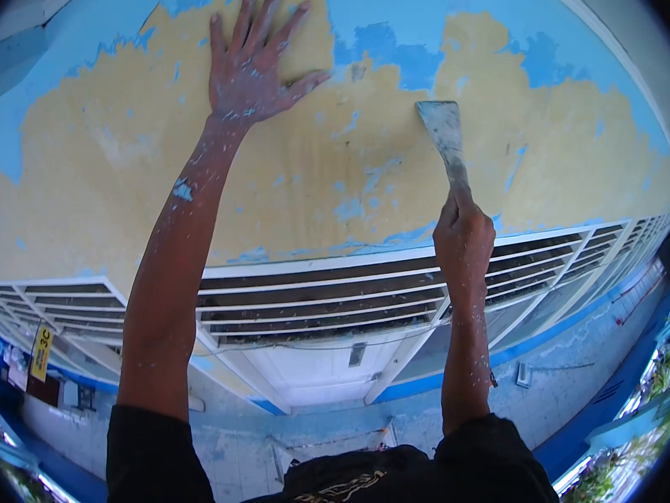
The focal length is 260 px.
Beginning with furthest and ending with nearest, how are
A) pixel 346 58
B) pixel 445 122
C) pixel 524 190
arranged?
pixel 524 190 > pixel 445 122 > pixel 346 58

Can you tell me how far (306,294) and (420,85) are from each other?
0.561 meters

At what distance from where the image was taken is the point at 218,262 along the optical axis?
1.649 ft

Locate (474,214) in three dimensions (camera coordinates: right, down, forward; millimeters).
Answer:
(164, -42, 269)

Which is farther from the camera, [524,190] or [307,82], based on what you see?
[524,190]

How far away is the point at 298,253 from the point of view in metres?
0.514

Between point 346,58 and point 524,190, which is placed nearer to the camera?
point 346,58

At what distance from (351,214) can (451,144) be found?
0.212 m

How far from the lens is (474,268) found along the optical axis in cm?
27.5

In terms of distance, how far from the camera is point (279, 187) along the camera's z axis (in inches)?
15.63

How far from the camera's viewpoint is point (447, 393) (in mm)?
327

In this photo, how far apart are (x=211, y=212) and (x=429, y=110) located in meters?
0.321

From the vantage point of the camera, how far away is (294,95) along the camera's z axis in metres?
0.267

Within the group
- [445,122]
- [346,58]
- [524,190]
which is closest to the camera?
[346,58]

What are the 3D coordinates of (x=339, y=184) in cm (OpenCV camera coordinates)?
(0.7, -10.8, 40.9)

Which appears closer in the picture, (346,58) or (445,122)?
(346,58)

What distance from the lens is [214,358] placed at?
3.088 feet

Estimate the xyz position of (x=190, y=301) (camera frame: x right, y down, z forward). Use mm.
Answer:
(-140, 50, 219)

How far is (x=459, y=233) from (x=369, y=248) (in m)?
0.263

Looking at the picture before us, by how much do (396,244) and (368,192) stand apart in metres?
0.153

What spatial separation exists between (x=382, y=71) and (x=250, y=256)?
16.16 inches

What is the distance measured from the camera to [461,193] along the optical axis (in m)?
0.294

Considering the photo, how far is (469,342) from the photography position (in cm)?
29.1
